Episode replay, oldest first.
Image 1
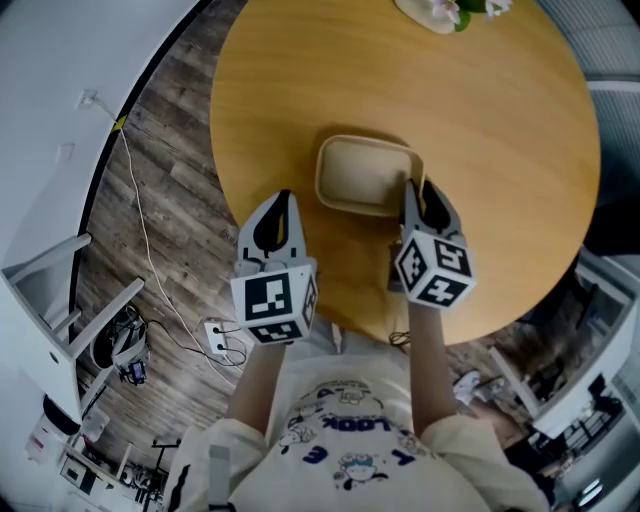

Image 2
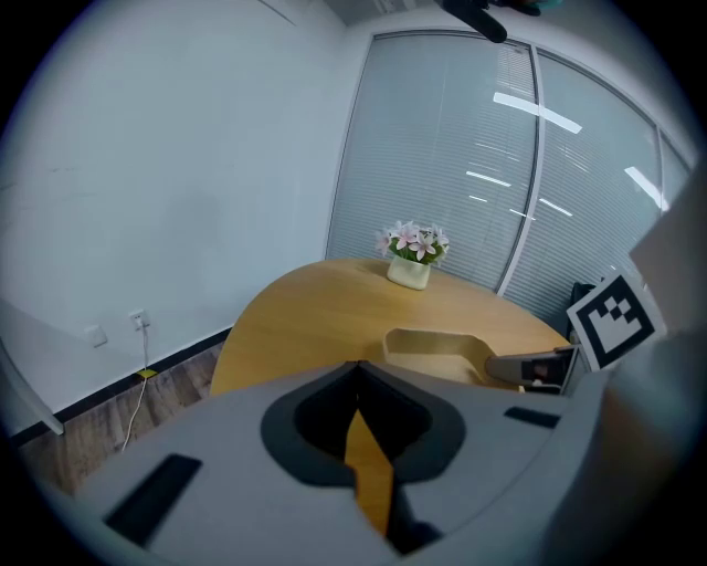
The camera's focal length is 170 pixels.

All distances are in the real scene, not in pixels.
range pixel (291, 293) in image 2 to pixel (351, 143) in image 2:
102.5 cm
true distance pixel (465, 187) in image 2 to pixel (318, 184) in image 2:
85.1 cm
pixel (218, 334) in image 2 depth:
88.0 cm
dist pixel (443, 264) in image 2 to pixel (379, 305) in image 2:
65.1 cm
